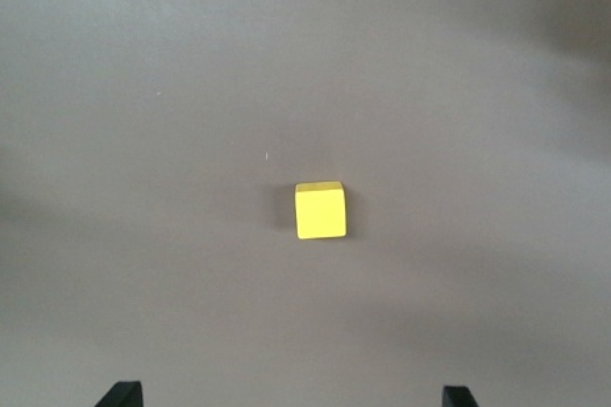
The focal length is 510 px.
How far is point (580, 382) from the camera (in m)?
0.62
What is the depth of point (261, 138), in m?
0.55
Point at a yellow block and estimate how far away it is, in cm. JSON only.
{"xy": [320, 200], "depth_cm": 51.7}
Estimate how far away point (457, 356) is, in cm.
60.9
